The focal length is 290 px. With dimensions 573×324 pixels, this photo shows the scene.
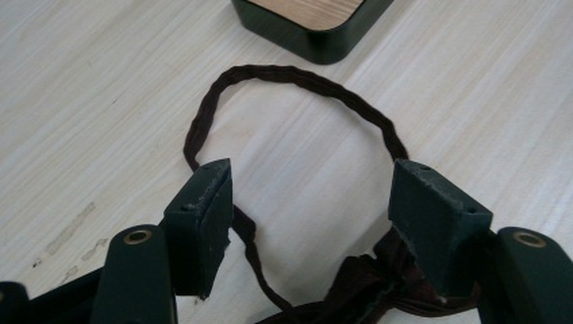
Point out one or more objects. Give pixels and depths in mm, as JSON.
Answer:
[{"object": "dark-rimmed tray", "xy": [318, 46], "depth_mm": 183}]

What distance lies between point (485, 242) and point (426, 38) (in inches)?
6.44

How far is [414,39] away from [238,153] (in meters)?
0.137

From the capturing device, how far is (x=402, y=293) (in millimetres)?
124

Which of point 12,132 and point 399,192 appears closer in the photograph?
point 399,192

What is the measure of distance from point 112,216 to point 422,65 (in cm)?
21.7

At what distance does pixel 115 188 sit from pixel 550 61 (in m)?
0.277

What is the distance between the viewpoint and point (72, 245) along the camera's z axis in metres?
0.181

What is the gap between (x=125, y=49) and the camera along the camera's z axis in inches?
9.36

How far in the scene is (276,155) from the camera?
179 millimetres

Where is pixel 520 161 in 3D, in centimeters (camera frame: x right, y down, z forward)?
(12.3, -0.1, 15.3)

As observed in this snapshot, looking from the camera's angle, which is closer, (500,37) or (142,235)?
(142,235)

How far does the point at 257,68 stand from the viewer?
7.50 inches

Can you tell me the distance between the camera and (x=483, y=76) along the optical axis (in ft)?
0.572

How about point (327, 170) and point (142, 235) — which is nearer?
point (142, 235)

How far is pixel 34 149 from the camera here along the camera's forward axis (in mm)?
216

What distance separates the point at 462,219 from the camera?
0.068 m

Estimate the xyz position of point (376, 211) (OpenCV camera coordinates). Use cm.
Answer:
(4.8, 2.6, 15.7)
